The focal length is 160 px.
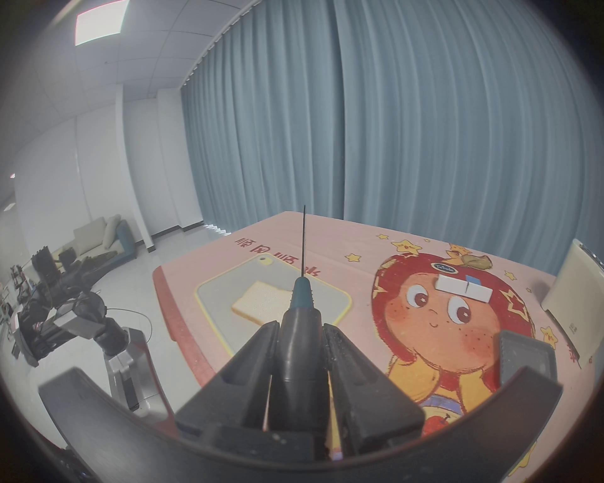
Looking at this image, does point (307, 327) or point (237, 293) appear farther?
point (237, 293)

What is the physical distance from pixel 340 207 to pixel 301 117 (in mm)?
712

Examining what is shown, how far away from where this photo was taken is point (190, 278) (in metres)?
0.335

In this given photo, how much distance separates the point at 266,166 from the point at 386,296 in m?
1.484

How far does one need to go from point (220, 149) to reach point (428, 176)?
6.992 ft

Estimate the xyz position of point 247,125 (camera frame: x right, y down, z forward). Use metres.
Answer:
(-0.518, -1.127, 1.341)

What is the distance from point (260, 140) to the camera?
1331 mm

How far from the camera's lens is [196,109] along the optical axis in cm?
180.1

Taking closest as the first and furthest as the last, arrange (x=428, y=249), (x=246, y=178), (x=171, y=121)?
(x=428, y=249) → (x=246, y=178) → (x=171, y=121)

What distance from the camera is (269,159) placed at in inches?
54.17

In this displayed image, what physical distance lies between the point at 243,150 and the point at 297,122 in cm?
75.9

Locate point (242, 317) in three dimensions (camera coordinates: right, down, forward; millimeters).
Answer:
(-92, 120, 237)

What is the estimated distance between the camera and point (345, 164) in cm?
92.9

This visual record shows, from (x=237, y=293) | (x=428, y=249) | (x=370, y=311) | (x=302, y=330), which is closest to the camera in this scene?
(x=302, y=330)

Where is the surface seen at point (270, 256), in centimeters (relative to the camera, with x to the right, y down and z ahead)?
(-7.6, 3.8, 39.4)

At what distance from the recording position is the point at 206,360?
0.170 metres

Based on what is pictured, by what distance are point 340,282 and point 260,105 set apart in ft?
5.241

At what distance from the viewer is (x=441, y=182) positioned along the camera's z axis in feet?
2.211

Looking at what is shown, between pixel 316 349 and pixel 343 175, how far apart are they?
3.626 feet

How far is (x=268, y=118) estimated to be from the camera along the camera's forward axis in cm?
116.2

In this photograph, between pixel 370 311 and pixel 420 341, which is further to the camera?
pixel 370 311

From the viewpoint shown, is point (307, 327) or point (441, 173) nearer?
point (307, 327)

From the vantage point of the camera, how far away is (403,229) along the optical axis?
0.913 m
